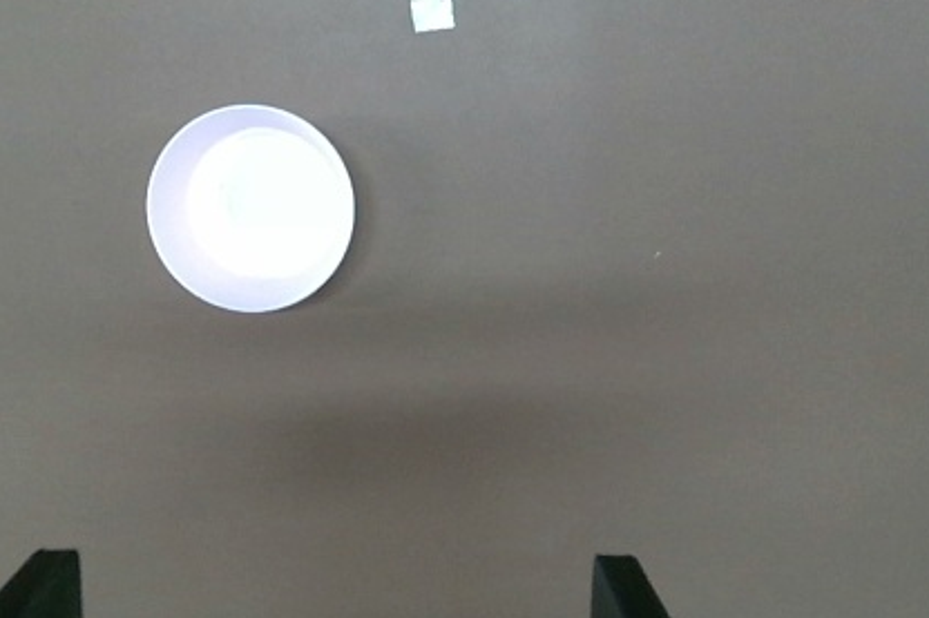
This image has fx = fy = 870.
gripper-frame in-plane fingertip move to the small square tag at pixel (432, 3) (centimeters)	3 right and 17 up
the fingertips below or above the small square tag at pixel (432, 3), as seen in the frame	below
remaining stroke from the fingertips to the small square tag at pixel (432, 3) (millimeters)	365
